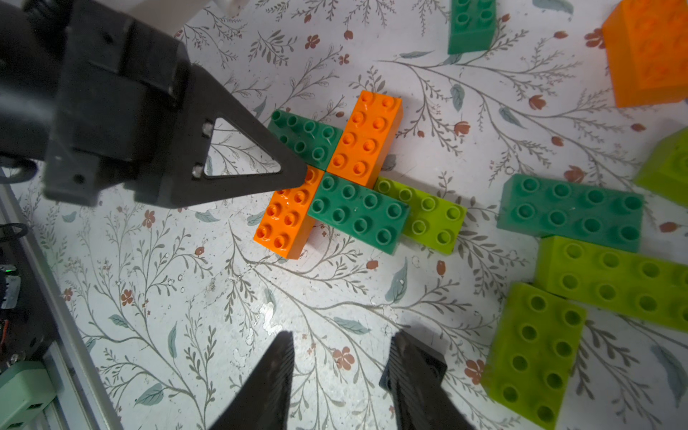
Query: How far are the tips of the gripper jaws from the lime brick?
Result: About 4.0 inches.
